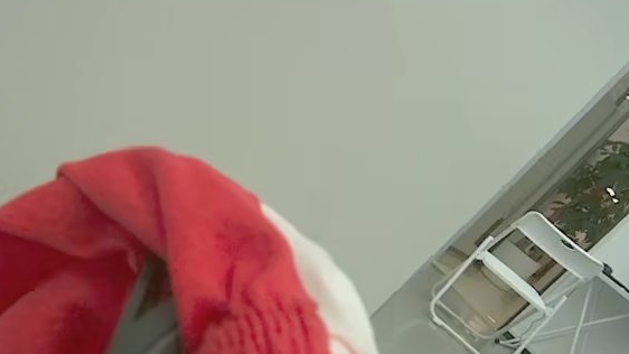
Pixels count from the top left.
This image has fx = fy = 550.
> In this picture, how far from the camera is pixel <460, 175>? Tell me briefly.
The camera is 100.2 cm from pixel <460, 175>.
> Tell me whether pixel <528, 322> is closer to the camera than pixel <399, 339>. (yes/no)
no
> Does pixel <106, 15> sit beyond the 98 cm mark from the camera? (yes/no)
no
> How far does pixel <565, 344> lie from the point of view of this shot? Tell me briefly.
Roughly 370.6 cm from the viewpoint.
